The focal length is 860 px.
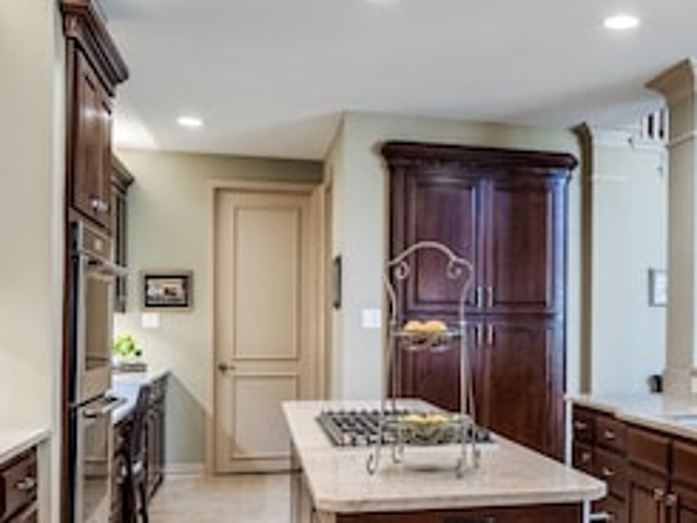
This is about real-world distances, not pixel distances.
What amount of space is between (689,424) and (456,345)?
2471mm

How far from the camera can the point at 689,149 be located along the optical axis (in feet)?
14.3

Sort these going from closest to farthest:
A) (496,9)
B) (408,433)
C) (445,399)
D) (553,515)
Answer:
1. (553,515)
2. (408,433)
3. (496,9)
4. (445,399)

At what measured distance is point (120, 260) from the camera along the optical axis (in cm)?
733

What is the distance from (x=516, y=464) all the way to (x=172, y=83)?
3675 mm

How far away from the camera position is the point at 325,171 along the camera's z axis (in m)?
7.33

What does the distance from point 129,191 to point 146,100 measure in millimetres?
1774

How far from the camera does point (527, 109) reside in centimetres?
551

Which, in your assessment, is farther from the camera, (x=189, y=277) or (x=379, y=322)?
(x=189, y=277)

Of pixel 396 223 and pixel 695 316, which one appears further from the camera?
pixel 396 223

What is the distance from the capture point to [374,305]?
5582 mm

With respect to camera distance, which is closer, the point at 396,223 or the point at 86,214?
the point at 86,214

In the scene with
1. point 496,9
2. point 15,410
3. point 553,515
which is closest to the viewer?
point 553,515

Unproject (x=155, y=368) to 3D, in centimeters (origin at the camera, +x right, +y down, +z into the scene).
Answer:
(-148, 87, 728)

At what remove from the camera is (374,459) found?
2.24 metres

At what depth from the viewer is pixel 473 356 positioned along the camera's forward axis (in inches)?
222

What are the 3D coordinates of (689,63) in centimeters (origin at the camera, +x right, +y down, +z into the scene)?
(177, -103, 429)

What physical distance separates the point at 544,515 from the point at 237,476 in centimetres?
548

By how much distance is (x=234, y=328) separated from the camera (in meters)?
7.37

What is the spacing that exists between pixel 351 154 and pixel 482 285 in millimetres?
1187

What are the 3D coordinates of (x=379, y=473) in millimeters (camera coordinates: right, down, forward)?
(88, 545, 2202)

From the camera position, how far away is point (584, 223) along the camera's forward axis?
597 centimetres

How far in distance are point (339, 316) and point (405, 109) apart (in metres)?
1.40
